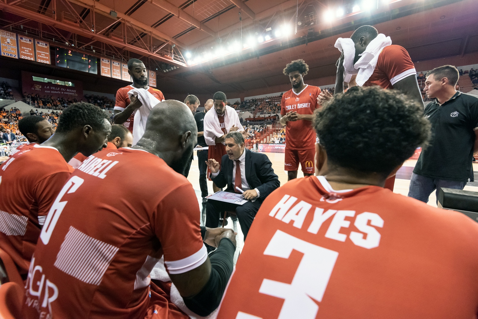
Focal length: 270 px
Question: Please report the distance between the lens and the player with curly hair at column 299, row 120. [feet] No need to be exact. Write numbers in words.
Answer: Eleven feet.

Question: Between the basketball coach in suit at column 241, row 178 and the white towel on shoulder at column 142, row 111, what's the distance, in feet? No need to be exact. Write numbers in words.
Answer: Four feet.

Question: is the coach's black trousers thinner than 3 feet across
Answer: Yes.

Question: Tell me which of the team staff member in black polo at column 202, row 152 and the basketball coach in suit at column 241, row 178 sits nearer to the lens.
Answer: The basketball coach in suit.

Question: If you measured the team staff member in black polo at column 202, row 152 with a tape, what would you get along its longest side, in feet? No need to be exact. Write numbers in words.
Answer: Five feet.

